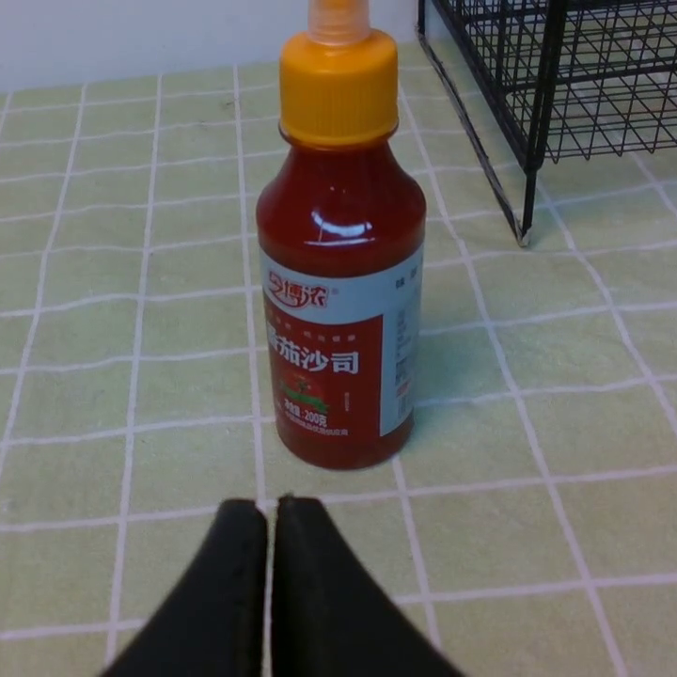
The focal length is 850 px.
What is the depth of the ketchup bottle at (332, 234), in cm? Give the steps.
Physical size ≈ 4.7 cm
Opposite edges: (259, 234), (423, 234)
Size in the image = 423 − 259 = 164 px
Distance = focal length × physical size ÷ size in the image = 850 × 4.7 ÷ 164 = 24.4 cm
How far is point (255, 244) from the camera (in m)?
0.400
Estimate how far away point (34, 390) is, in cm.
33.9
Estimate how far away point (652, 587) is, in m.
0.252
